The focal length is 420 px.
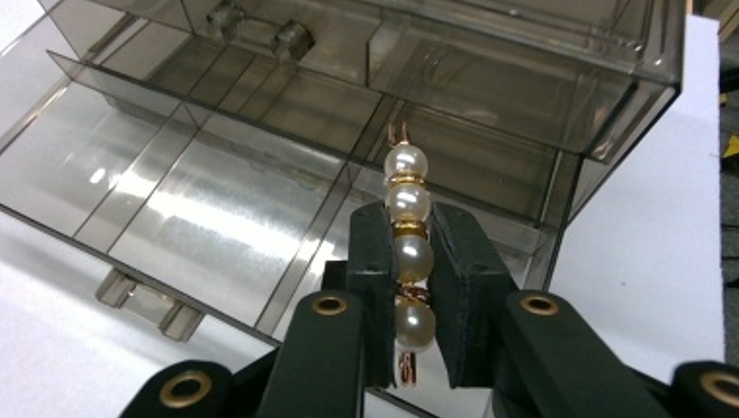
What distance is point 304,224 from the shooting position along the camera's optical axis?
19.6cm

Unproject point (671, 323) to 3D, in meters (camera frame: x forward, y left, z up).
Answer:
(0.174, -0.126, -0.048)

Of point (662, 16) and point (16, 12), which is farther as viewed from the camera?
point (16, 12)

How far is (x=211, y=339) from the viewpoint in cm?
16.9

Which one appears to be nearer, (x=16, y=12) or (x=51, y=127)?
(x=51, y=127)

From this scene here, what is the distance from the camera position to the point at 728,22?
1.190 meters

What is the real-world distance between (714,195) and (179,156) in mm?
270

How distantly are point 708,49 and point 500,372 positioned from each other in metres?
0.299

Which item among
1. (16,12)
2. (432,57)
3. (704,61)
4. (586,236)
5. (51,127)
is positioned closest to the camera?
(432,57)

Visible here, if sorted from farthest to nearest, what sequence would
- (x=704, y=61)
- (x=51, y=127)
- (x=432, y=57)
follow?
(x=704, y=61)
(x=51, y=127)
(x=432, y=57)

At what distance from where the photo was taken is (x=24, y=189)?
0.679 ft

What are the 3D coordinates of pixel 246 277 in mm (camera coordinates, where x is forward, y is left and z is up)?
(183, 53, -29)

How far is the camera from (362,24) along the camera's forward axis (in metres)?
0.124

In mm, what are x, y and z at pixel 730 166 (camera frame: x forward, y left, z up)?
(1017, -878, 104)

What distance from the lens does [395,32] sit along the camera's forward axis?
0.121m

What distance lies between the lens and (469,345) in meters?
0.076

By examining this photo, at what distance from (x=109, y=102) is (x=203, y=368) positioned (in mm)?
218

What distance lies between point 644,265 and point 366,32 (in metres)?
0.158

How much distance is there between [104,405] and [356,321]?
5.68 inches

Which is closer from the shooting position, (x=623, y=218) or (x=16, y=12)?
(x=623, y=218)

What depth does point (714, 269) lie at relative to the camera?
18.7cm

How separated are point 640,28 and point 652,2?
1.1cm

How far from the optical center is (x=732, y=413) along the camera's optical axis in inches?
1.98
